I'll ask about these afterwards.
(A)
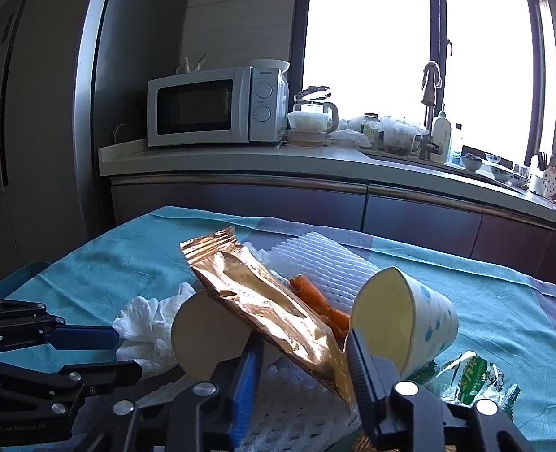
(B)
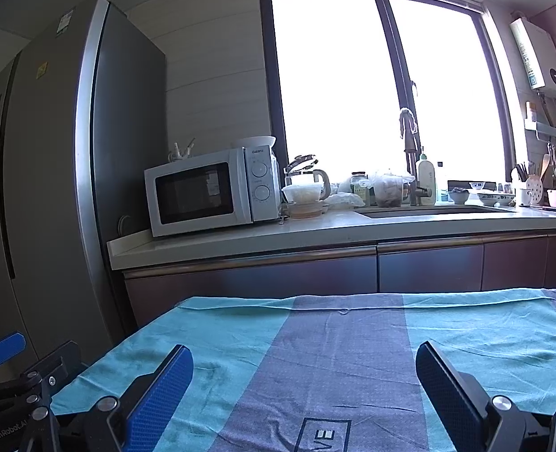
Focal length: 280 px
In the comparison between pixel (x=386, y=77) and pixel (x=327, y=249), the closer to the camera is pixel (x=327, y=249).
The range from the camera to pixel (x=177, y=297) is 28.5 inches.
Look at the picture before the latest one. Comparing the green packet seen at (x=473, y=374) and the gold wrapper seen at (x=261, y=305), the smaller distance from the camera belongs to the gold wrapper.
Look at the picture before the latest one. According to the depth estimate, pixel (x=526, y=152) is 43.5 inches from the camera.
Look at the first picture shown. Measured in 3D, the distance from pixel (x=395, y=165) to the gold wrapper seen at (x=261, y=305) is 25.9 inches.
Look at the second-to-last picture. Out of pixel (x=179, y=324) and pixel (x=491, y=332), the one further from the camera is pixel (x=491, y=332).
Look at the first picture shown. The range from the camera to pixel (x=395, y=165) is 25.9 inches.
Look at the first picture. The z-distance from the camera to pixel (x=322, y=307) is 8.3 inches.
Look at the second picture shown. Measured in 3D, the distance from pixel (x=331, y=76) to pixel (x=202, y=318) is 53.4 inches.
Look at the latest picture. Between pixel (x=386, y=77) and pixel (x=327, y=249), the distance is 45.5 inches.
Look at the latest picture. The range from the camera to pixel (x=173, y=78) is 48.1 inches.
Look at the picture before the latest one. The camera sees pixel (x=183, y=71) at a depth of 37.5 inches.
